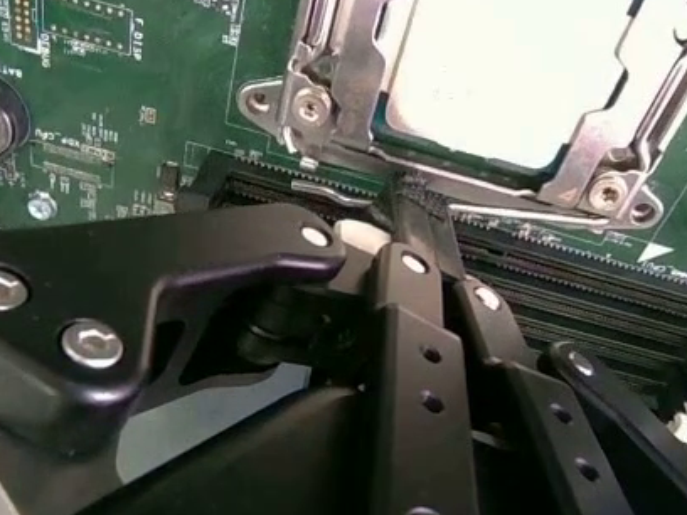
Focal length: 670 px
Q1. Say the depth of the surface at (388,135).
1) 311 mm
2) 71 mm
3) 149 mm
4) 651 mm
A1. 3)

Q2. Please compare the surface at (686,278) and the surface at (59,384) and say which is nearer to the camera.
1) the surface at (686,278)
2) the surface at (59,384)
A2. 2)

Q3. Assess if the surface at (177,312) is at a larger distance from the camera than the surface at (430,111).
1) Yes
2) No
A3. 2)

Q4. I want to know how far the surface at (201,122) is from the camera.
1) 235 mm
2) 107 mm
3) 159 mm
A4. 3)

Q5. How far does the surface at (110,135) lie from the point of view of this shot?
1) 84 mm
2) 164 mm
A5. 2)

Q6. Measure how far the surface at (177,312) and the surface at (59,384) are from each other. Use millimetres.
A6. 26 mm.

